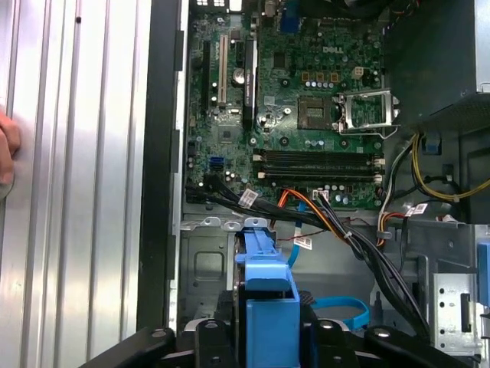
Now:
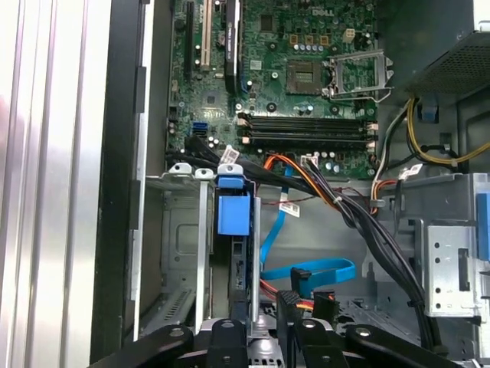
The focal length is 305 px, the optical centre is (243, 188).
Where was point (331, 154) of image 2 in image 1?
[341, 187]
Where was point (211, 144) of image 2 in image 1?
[228, 178]
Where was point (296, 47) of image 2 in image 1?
[308, 83]
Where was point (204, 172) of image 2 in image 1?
[231, 224]
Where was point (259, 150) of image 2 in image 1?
[273, 184]
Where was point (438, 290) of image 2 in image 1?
[442, 331]
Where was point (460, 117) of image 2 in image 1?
[462, 150]
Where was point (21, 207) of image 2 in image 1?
[47, 235]
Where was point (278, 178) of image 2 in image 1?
[292, 215]
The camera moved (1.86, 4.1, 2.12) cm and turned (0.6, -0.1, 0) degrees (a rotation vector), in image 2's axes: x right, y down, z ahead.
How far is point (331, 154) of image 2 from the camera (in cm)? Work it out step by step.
In image 1: (341, 187)
Lens distortion: small
Without the rotation = (341, 187) rotated by (-0.6, 0.1, 0) degrees = (342, 190)
Parallax in y = 190 - 154 = 36 px
Pixels from centre = 190 - 188 = 2 px
Depth = (focal length * move down - pixels from centre * move ahead) / parallax = (305 * 4.1 - 2 * 2.12) / 36 = (1250.5 - 4.24) / 36 = 1246.26 / 36 = 34.6 cm
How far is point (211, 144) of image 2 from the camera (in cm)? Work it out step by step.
In image 1: (228, 178)
Lens distortion: small
Without the rotation = (228, 178) rotated by (-0.6, 0.1, 0) degrees = (229, 181)
Parallax in y = 181 - 144 = 37 px
Pixels from centre = 181 - 188 = -7 px
Depth = (focal length * move down - pixels from centre * move ahead) / parallax = (305 * 4.1 - (-7) * 2.12) / 37 = (1250.5 - (-14.84)) / 37 = 1265.34 / 37 = 34.2 cm
